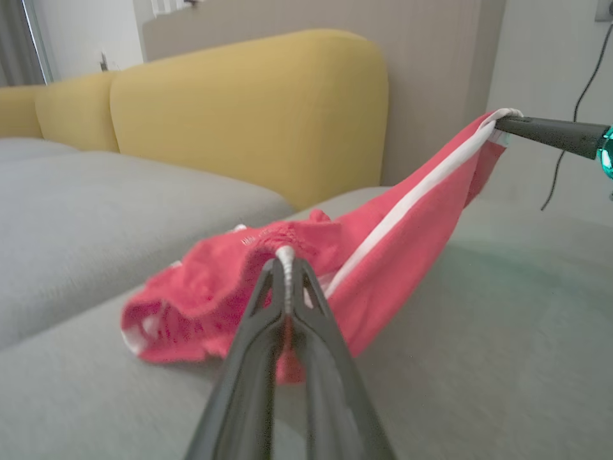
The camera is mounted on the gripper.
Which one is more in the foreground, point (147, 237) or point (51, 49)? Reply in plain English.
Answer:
Going with point (147, 237).
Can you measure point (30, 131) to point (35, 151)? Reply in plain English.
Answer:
About 94 cm, straight-line.
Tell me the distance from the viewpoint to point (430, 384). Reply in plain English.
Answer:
Its depth is about 19 cm.
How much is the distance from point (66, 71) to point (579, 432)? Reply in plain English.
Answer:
Roughly 308 cm.
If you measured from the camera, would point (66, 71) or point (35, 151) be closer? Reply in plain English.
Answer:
Should be point (35, 151).
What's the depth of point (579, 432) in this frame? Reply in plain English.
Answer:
It's about 17 cm away.
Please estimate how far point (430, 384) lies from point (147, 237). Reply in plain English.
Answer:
Roughly 44 cm in a straight line.
